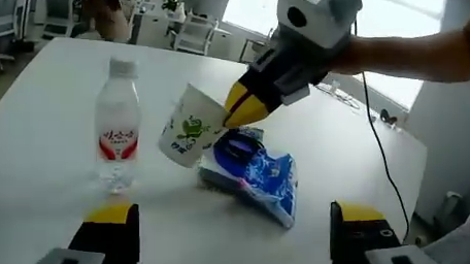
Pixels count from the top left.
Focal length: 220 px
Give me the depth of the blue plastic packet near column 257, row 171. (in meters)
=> Its depth is about 0.349 meters.
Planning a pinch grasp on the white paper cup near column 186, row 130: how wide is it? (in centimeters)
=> I'd put it at 5.4 centimeters.
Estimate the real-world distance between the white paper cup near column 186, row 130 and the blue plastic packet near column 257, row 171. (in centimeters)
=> About 17.2 centimeters.
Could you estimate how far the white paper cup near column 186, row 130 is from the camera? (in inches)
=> I'd say 8.9 inches.
